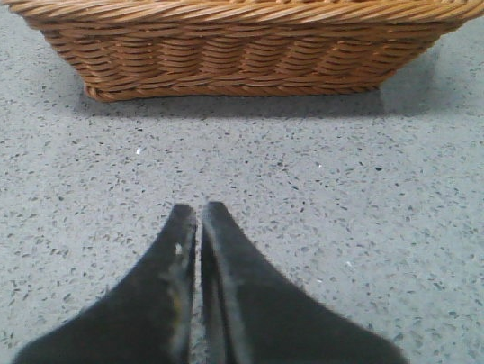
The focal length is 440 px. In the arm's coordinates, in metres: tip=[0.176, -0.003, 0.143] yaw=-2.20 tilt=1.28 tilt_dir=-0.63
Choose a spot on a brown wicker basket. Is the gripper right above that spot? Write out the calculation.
Brown wicker basket: pixel (241, 40)
Spot straight below the gripper: (189, 337)
Offset right in the image ≈ 0.022 m
Offset up in the image ≈ 0.125 m
Image right, in the arm's axes = (cos(yaw), sin(yaw)) = (cos(-2.20), sin(-2.20)) = (-0.589, -0.808)
Image up, in the arm's axes = (-sin(yaw), cos(yaw)) = (0.808, -0.589)
Move = offset right * image right + offset up * image up = 0.022 * (-0.589, -0.808) + 0.125 * (0.808, -0.589) = (0.088, -0.091) m
New position = tip + move = (0.176, -0.003) + (0.088, -0.091) = (0.264, -0.094) m
Distance to move = sqrt(0.088^2 + (-0.091)^2) = 0.127 m
Lined up (within 0.02 m)? 0.127 >= 0.02, so no
